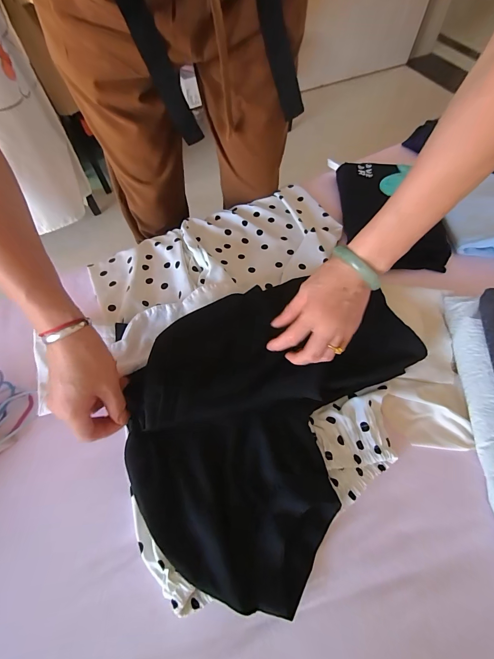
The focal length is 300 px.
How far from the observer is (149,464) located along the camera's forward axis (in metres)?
0.336

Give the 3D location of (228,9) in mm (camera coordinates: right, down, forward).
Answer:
(-23, -395, 375)

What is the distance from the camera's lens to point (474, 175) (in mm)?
265

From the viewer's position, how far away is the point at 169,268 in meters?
0.494

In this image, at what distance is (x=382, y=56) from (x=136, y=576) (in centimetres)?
224.5

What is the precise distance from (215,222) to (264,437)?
385 millimetres

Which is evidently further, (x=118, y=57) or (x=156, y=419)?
(x=118, y=57)

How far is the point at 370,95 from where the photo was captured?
5.750ft

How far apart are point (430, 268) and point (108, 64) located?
1.802ft

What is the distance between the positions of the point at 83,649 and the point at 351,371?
412 mm

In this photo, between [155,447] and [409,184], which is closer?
[409,184]

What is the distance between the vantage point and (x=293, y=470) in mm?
322

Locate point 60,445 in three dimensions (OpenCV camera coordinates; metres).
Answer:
(-0.238, 0.148, 0.387)

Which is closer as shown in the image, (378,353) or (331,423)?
(331,423)

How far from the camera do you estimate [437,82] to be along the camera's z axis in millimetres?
1724

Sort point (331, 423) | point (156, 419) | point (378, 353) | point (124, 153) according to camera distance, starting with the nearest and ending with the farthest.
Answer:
1. point (156, 419)
2. point (331, 423)
3. point (378, 353)
4. point (124, 153)

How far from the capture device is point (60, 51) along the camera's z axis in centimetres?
40.0

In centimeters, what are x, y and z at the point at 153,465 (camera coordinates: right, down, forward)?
(-10.4, 15.1, 33.6)

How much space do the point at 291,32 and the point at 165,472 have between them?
57.8 cm

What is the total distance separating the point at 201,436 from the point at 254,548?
0.397 feet

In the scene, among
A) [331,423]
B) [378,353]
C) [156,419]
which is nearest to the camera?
[156,419]

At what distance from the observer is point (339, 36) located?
1.464 metres

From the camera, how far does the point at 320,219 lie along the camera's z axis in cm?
54.2
